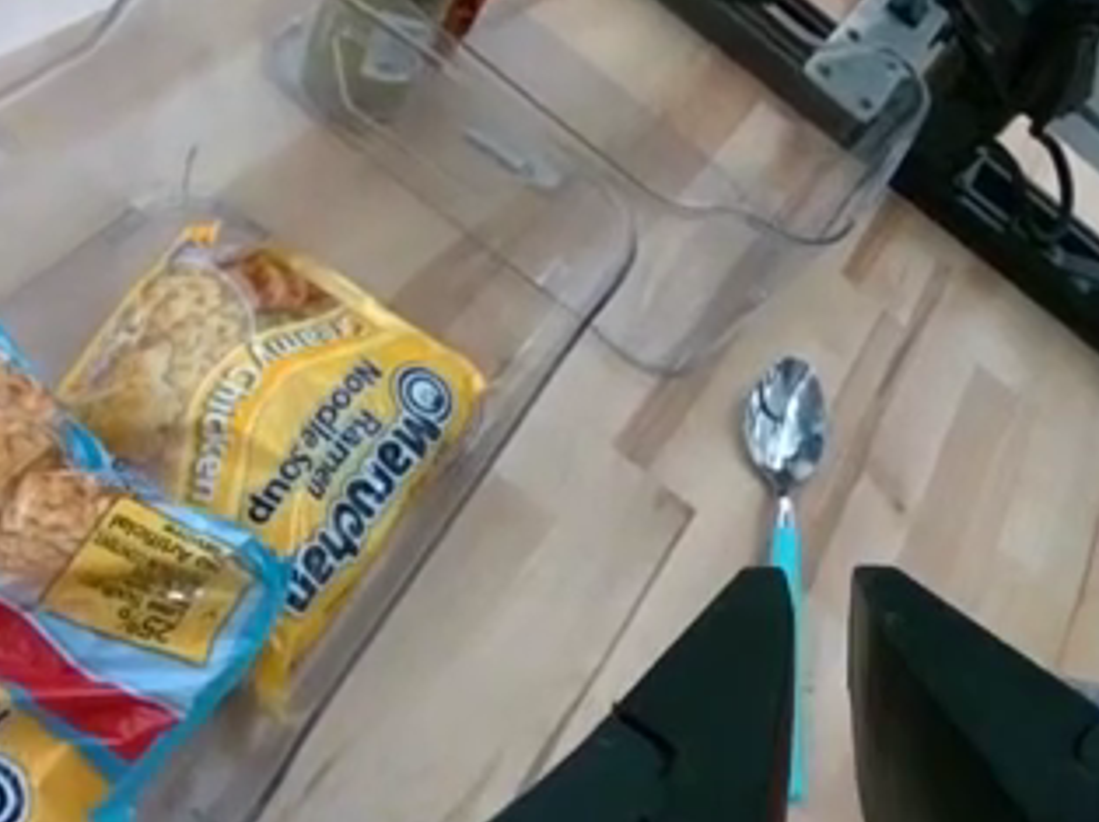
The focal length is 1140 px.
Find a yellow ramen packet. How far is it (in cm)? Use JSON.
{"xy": [257, 383], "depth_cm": 33.3}
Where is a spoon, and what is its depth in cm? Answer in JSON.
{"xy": [785, 407], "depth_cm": 49.7}
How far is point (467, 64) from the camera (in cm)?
53.0
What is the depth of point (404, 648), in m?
0.37
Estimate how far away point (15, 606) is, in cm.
26.3
